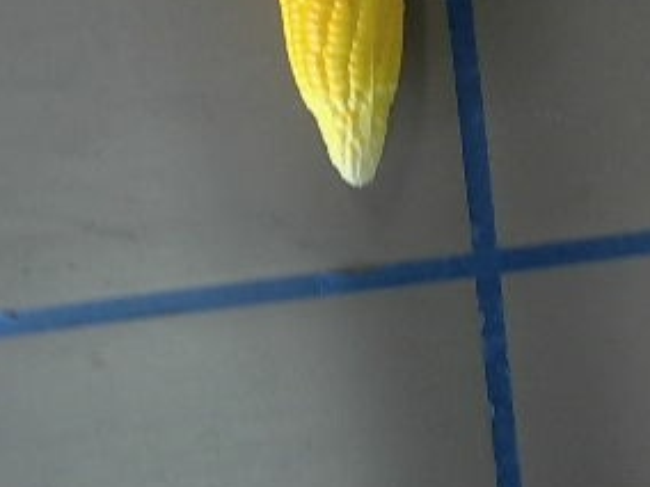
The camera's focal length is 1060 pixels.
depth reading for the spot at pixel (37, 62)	40.0 cm
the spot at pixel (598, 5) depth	39.9 cm
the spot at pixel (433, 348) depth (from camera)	42.7 cm
